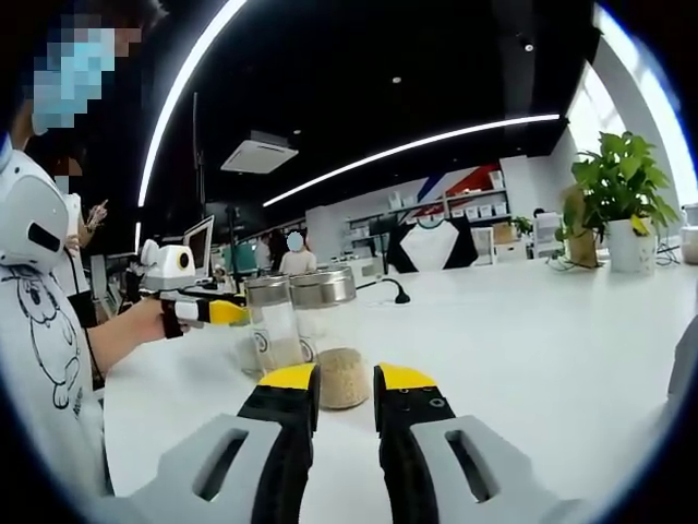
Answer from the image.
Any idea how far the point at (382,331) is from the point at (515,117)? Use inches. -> about 176.7 inches
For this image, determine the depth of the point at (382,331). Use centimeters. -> about 37.5 centimeters
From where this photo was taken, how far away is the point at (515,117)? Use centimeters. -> about 259.2 centimeters
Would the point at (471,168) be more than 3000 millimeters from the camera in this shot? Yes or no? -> yes
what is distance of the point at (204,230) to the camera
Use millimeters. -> about 810 millimeters
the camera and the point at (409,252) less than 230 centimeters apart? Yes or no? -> yes
